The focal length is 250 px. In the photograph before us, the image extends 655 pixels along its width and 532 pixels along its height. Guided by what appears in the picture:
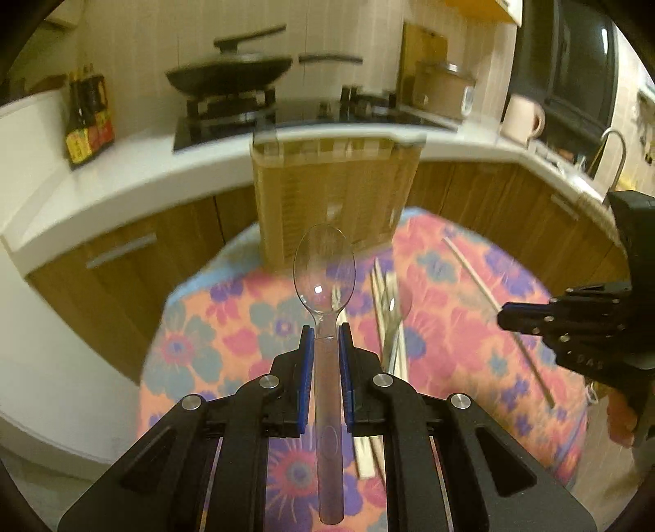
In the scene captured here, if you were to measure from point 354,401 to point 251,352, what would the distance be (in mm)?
182

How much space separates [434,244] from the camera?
0.369 metres

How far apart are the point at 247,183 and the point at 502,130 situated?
1.206 meters

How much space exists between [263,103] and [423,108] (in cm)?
65.1

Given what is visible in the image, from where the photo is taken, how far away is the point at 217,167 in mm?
299

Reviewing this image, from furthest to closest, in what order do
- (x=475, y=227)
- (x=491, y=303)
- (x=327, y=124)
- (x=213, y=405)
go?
(x=475, y=227) > (x=327, y=124) > (x=491, y=303) > (x=213, y=405)

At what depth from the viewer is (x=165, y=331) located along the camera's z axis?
0.740 feet

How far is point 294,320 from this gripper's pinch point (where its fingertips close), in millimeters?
133

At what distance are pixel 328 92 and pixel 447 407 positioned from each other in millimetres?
1071

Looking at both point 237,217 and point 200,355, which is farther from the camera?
point 237,217

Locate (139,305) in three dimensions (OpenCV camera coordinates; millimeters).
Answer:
(-358, 64, 379)

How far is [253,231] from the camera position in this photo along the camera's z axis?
0.359m

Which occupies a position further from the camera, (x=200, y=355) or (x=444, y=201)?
(x=444, y=201)

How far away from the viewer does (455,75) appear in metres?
0.632

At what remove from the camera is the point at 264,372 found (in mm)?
215

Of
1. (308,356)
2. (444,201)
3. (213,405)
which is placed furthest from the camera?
(444,201)

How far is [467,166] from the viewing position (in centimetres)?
60.3

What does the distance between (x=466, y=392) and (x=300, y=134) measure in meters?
0.437

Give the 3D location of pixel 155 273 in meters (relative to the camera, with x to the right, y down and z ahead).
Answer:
(-0.296, 0.003, 0.362)

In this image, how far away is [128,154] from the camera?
354 mm

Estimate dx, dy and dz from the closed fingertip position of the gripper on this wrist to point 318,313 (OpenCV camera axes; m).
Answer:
(-0.004, -0.012, 0.005)

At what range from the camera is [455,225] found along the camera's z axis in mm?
413

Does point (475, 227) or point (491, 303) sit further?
point (475, 227)

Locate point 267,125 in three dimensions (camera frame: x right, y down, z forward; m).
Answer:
(-0.113, -0.276, 0.407)

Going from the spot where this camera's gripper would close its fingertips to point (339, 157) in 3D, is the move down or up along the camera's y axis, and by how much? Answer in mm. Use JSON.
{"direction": "up", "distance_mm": 138}

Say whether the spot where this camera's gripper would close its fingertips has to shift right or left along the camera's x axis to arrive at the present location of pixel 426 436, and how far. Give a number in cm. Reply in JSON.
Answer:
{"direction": "right", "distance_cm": 2.6}

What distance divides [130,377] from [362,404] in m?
0.732
